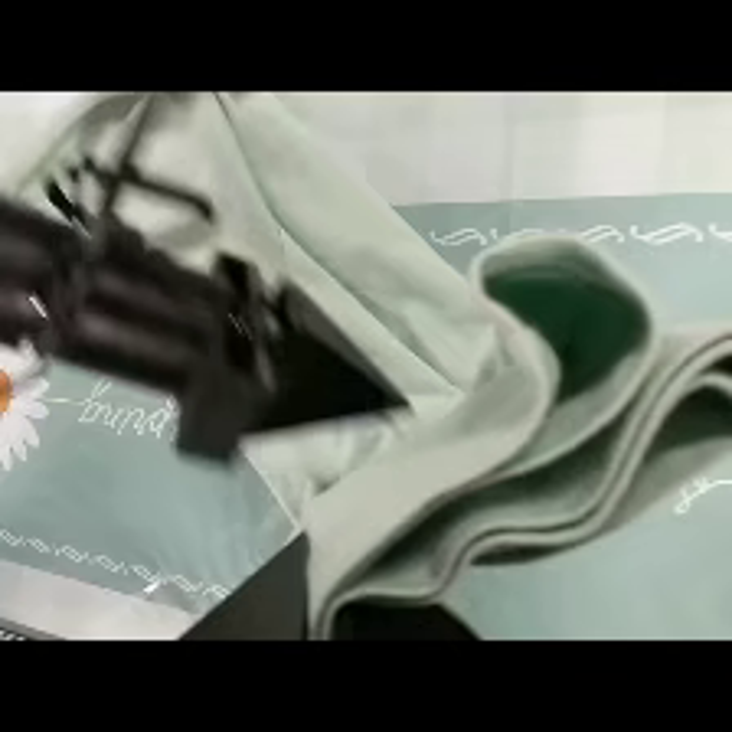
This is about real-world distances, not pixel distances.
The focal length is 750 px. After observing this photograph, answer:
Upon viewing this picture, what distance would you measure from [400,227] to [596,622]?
0.233m

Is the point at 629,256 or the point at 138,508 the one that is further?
the point at 138,508

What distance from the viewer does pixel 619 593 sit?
37.3 centimetres

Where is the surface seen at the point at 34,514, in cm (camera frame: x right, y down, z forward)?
(-22.4, 8.6, 59.3)

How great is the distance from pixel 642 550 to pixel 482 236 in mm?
183

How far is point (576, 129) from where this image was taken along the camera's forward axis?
0.386 meters

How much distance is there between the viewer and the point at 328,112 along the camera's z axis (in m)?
0.452

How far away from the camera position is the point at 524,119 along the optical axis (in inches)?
15.67

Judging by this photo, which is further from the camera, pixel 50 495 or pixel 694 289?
pixel 50 495

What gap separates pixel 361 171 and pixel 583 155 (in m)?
0.125

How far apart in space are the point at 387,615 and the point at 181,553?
403mm

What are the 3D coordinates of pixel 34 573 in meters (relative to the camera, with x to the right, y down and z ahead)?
(-0.225, 0.132, 0.594)

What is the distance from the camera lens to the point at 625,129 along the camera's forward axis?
0.375 m

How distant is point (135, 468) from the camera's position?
54.0 cm

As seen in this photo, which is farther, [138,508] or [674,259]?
[138,508]

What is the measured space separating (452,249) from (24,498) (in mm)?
391

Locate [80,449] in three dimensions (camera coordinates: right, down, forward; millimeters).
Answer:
(-180, 32, 566)

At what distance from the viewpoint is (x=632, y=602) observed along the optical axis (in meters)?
0.372

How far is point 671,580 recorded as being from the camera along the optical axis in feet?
1.208

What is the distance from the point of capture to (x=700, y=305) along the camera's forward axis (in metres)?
0.361

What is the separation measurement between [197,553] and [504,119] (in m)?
0.334
